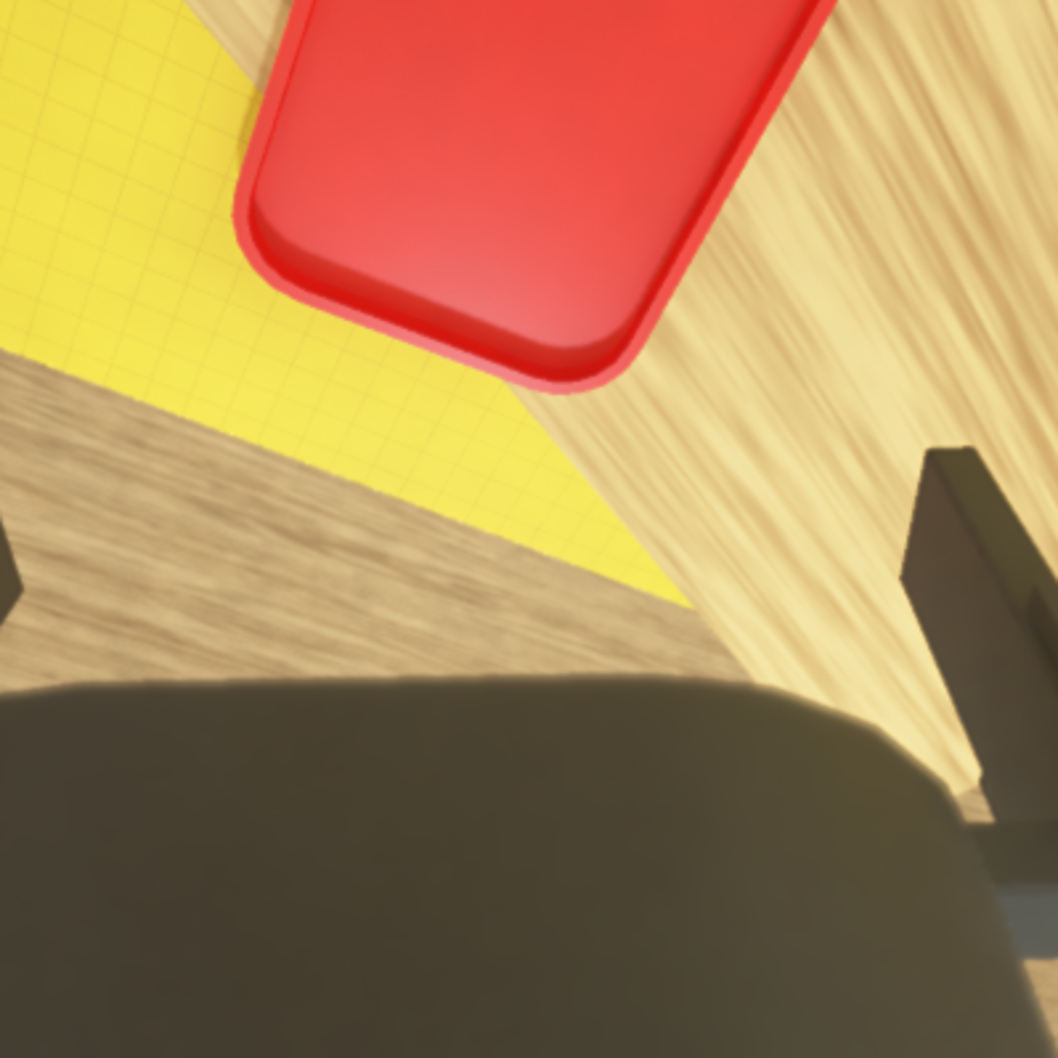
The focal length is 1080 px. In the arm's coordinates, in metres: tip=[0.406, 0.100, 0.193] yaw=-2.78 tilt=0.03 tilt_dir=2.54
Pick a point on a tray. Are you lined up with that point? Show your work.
Tray: pixel (536, 62)
Where the gripper would land: (509, 2)
Gap right in the image ≈ 0.008 m
Gap up in the image ≈ -0.017 m
Image right, in the arm's axes = (cos(yaw), sin(yaw)) = (cos(-2.78), sin(-2.78)) = (-0.935, -0.354)
Image up, in the arm's axes = (-sin(yaw), cos(yaw)) = (0.354, -0.935)
Move = gap right × image right + gap up × image up = 0.008 × (-0.935, -0.354) + (-0.017) × (0.354, -0.935) = (-0.013, 0.013) m
New position = tip + move = (0.406, 0.100) + (-0.013, 0.013) = (0.393, 0.113) m
Length of the move = √((-0.013)² + 0.013²) = 0.018 m
Lined up (within 0.02 m)? 0.018 < 0.02, so yes
